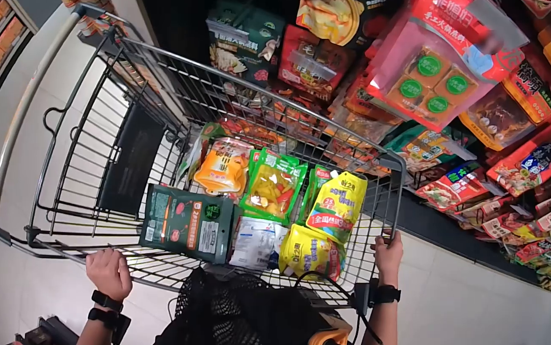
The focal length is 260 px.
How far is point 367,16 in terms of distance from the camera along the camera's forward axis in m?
0.397

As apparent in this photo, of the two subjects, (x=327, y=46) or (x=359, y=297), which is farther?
(x=327, y=46)

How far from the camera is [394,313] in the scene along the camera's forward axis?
40.4 centimetres

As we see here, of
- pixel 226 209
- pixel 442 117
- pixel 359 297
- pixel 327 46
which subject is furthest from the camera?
pixel 226 209

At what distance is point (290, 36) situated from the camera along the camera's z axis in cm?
56.5

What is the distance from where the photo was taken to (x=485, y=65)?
28.3 cm

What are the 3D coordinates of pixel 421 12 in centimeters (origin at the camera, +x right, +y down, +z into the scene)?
(20.8, -22.8, 27.4)

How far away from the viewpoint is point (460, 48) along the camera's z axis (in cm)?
28.5

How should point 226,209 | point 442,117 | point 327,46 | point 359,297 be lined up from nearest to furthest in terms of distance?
point 442,117
point 359,297
point 327,46
point 226,209

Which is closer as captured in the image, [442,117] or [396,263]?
[442,117]

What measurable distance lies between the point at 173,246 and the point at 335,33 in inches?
25.53

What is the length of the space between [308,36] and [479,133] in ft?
1.509

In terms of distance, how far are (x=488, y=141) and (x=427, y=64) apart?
0.298 meters

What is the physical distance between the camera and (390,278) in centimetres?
44.9

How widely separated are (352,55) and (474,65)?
31.5 cm

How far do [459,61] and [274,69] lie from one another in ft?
1.846

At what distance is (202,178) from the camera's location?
28.58 inches

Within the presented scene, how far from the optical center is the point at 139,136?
22.72 inches

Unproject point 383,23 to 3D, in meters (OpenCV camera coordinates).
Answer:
(0.207, -0.286, 0.406)

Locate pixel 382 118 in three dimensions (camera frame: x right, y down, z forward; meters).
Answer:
(0.271, -0.135, 0.611)

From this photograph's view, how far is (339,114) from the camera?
0.635m

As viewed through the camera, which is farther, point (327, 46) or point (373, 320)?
point (327, 46)

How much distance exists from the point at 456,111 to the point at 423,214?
1.002 m
